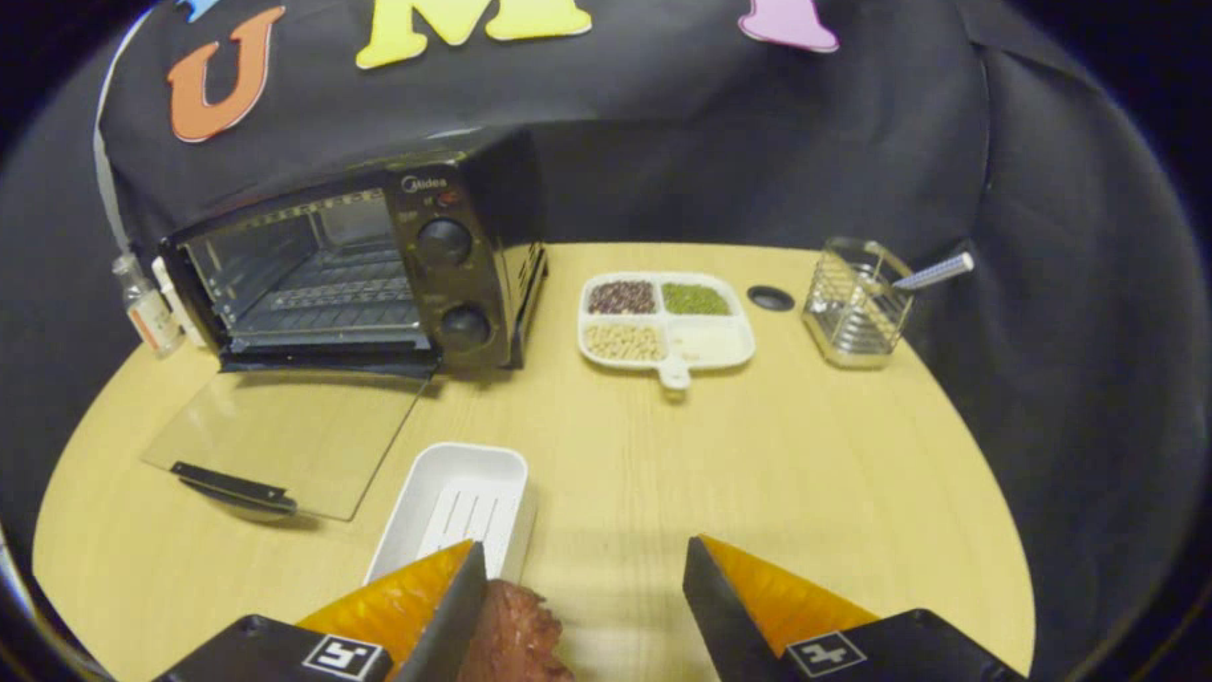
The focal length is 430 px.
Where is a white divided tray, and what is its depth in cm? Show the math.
Location: (709, 339)
Edges: (578, 331), (750, 331)
Apparent span = 750 - 578 = 172 px
True span ≈ 15.8 cm
Distance from the camera = focal length × true span / apparent span = 430 × 15.8 / 172 = 39.5 cm
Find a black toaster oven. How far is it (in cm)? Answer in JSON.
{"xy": [367, 272], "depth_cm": 43.7}
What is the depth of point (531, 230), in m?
0.388
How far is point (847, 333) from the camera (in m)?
0.335
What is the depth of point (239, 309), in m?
0.342
